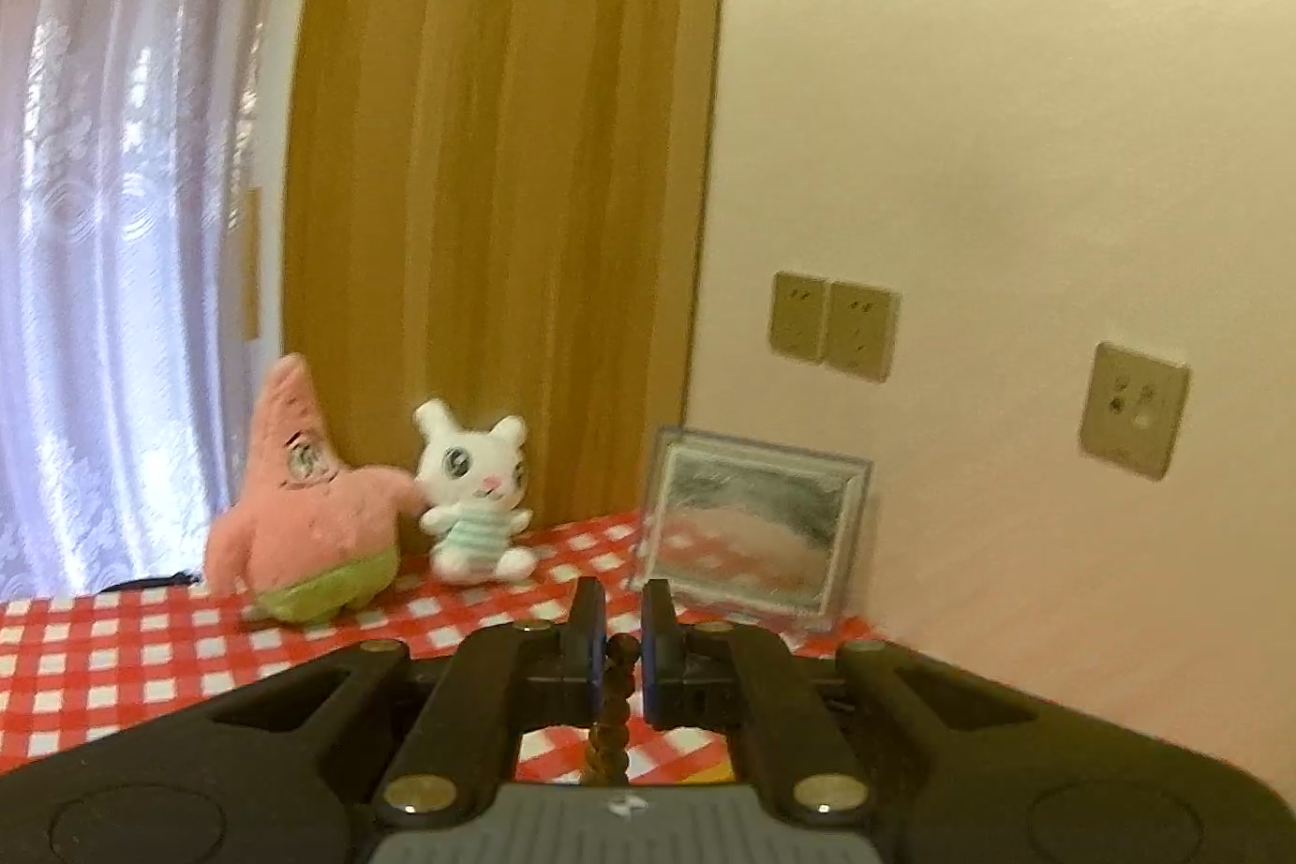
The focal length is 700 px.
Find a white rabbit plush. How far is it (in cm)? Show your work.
Pixel: (469, 474)
Edges: (468, 431), (481, 581)
Size in pixels = √((481 − 468)² + (581 − 431)²) = 151 px
Real size ≈ 15.2 cm
Distance = focal length × real size ÷ size in pixels = 700 × 15.2 ÷ 151 = 70.5 cm
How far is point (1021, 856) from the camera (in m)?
0.045
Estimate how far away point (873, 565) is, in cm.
67.2
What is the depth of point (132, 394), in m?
1.206
